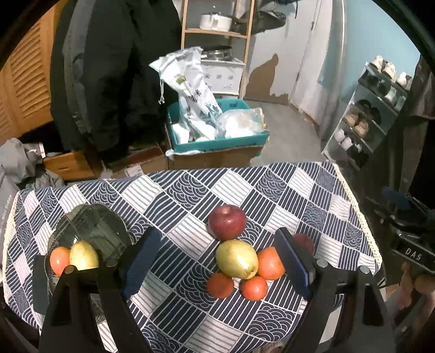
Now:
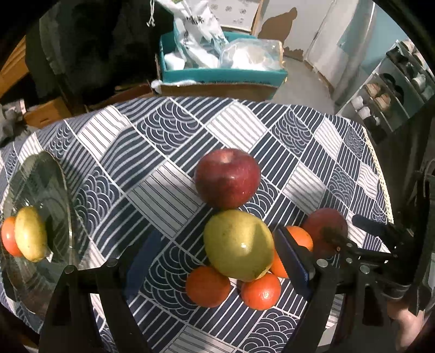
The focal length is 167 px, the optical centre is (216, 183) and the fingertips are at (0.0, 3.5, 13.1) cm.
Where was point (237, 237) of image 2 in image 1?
[235, 253]
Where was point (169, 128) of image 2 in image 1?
[188, 192]
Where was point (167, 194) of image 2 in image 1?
[191, 234]
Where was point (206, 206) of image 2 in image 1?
[216, 239]
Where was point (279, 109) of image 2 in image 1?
[260, 170]
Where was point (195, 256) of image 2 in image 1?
[211, 270]
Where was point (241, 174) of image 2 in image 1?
[235, 219]
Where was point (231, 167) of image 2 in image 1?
[229, 216]
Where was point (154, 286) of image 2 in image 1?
[186, 289]
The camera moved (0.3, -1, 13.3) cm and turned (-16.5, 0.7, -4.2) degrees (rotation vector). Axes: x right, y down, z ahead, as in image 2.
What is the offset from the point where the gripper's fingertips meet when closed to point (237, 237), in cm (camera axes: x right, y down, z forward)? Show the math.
Same point in image 1: (235, 253)
Lens distortion: too large to triangulate
Depth ≈ 13.9 cm
Right of the camera ≈ 1.8 cm
Down from the camera ≈ 4.8 cm
Offset = (right, down, depth) - fingertips = (1.8, 4.8, 13.9) - (0.0, 3.5, 13.1) = (1.8, 1.3, 0.8) cm
Between the fingers? maybe
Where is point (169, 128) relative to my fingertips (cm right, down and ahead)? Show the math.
Same point in image 1: (188, 192)
Lens distortion: too large to triangulate
Depth ≈ 22.0 cm
Right of the camera ≈ -6.6 cm
Down from the camera ≈ -7.7 cm
Offset = (right, down, depth) - fingertips = (-6.6, -7.7, 22.0) - (0.0, 3.5, 13.1) = (-6.6, -11.2, 8.9) cm
Between the fingers? no
